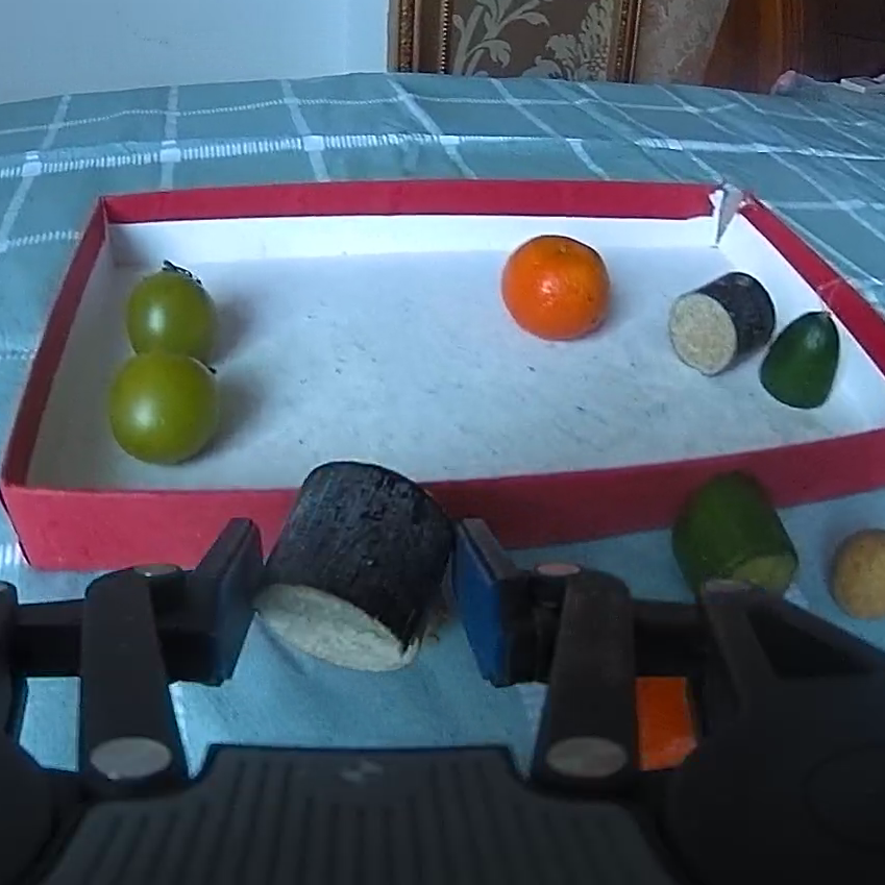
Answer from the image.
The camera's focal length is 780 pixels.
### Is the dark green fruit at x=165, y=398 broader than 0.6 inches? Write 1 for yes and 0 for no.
1

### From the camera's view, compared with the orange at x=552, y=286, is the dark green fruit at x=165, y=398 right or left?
left

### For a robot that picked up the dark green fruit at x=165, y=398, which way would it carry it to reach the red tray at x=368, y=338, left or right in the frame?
right

